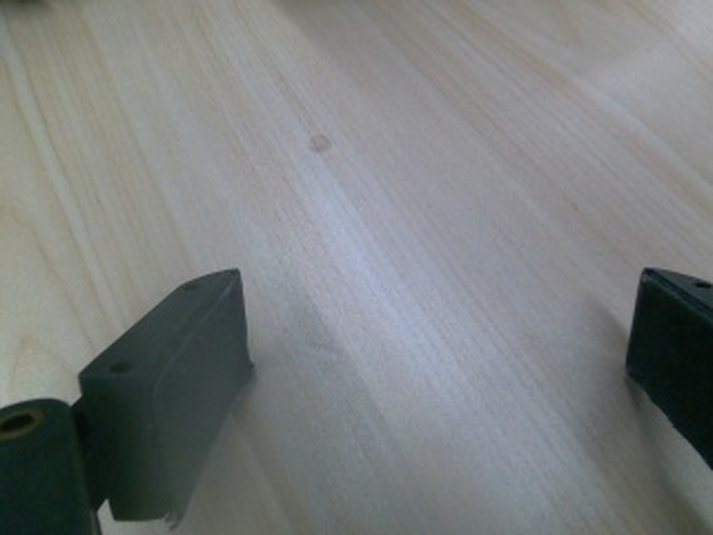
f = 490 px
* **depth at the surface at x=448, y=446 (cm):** 9.2
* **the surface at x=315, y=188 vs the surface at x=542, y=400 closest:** surface at x=542, y=400
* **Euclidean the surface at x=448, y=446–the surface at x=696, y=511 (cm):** 4.5
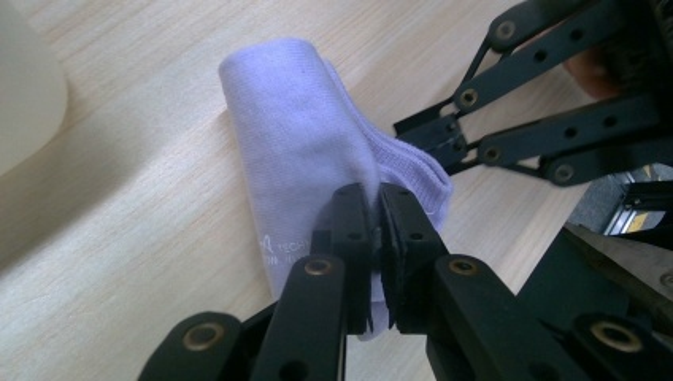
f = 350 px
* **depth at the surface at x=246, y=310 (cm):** 13.3
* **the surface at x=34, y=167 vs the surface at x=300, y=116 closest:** surface at x=300, y=116
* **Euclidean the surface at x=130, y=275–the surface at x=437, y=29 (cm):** 17.5
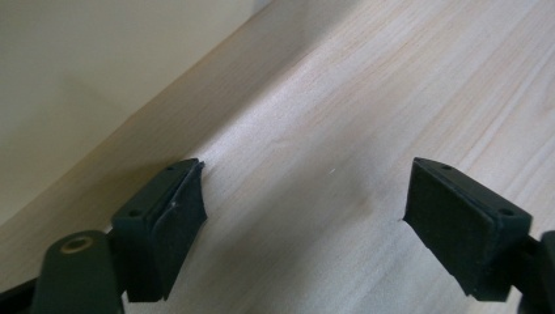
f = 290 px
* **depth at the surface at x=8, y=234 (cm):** 9.1
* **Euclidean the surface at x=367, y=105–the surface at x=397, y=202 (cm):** 4.2
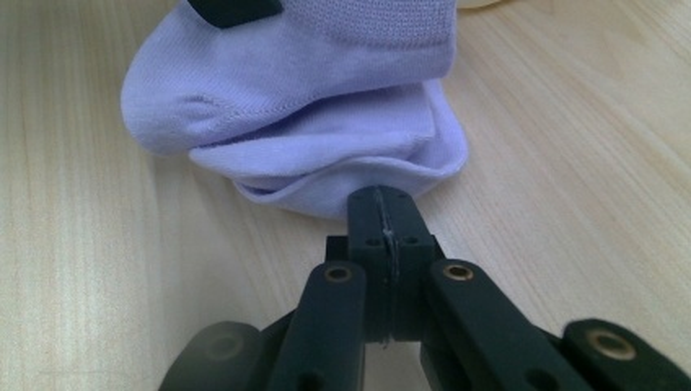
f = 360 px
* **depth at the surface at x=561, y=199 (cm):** 11.6
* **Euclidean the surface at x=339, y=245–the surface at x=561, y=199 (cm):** 8.2
